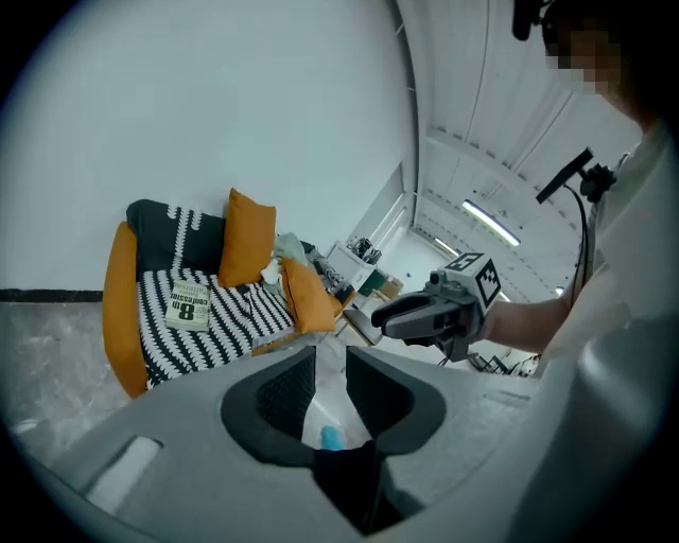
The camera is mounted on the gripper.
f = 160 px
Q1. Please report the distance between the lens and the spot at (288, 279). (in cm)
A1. From the lens, the spot at (288, 279) is about 100.6 cm away.

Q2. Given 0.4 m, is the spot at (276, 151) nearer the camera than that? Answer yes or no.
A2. no

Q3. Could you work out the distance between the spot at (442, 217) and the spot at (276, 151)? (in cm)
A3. The distance from the spot at (442, 217) to the spot at (276, 151) is 440.7 cm.

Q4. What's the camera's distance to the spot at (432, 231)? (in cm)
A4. From the viewpoint of this photo, the spot at (432, 231) is 465.2 cm away.

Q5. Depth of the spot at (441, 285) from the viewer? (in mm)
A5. The distance from the camera to the spot at (441, 285) is 210 mm.

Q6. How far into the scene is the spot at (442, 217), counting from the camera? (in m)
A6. The depth of the spot at (442, 217) is 3.776 m.

